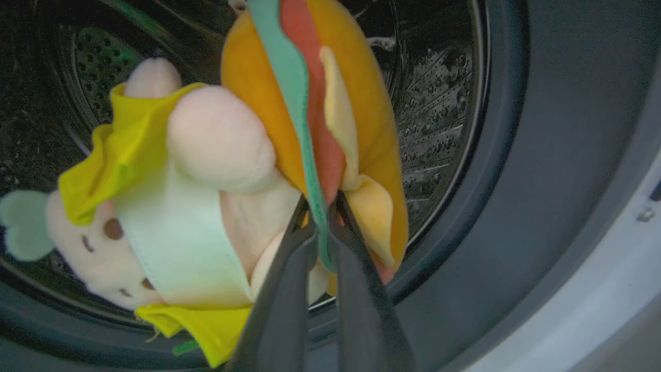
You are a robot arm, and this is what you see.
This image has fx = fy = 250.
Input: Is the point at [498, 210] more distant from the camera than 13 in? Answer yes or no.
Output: No.
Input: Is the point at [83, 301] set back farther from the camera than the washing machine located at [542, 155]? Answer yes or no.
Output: Yes.
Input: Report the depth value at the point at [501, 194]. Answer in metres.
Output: 0.136
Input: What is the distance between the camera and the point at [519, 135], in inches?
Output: 4.7
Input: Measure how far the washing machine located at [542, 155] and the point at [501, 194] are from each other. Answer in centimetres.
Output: 2.9
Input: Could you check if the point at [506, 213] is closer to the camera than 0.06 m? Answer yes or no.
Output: No.
